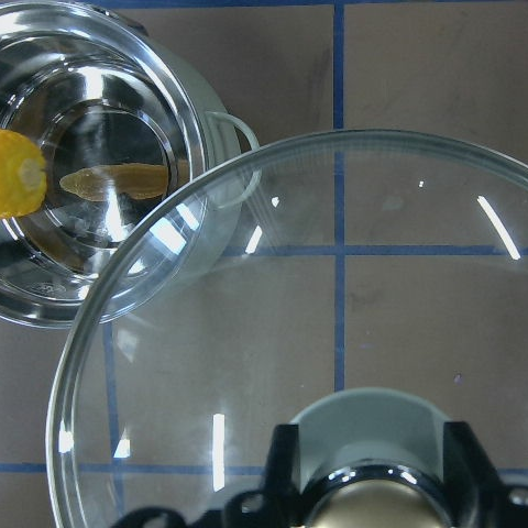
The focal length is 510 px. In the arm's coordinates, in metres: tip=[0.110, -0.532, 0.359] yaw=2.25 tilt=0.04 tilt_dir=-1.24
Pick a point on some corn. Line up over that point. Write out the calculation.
Corn: pixel (11, 162)
Spot straight below the gripper: (371, 451)
Offset right in the picture: about -0.223 m
Offset up in the picture: about 0.113 m
Picture right, in the arm's axes = (cos(yaw), sin(yaw)) = (cos(2.25), sin(2.25)) = (-0.628, 0.778)
Picture up, in the arm's axes = (-sin(yaw), cos(yaw)) = (-0.778, -0.628)
Move = offset right * picture right + offset up * picture up = -0.223 * (-0.628, 0.778) + 0.113 * (-0.778, -0.628) = (0.052, -0.244) m
New position = tip + move = (0.110, -0.532) + (0.052, -0.244) = (0.162, -0.776) m
Distance to move = sqrt(0.052^2 + (-0.244)^2) = 0.249 m
Already lined up (within 0.02 m)? 0.249 >= 0.02, so no
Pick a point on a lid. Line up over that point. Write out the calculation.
Lid: pixel (416, 264)
Spot straight below the gripper: (371, 451)
Offset right in the picture: about 0.057 m
Offset up in the picture: about 0.028 m
Picture right, in the arm's axes = (cos(yaw), sin(yaw)) = (cos(2.25), sin(2.25)) = (-0.628, 0.778)
Picture up, in the arm's axes = (-sin(yaw), cos(yaw)) = (-0.778, -0.628)
Move = offset right * picture right + offset up * picture up = 0.057 * (-0.628, 0.778) + 0.028 * (-0.778, -0.628) = (-0.058, 0.027) m
New position = tip + move = (0.110, -0.532) + (-0.058, 0.027) = (0.052, -0.505) m
Distance to move = sqrt((-0.058)^2 + 0.027^2) = 0.064 m
Already lined up (within 0.02 m)? 0.064 >= 0.02, so no
